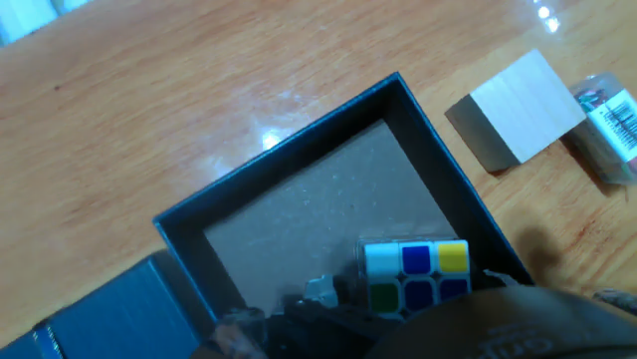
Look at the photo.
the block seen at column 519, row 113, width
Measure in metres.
approximately 0.060 metres
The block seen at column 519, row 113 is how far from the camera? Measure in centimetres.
approximately 23.0 centimetres
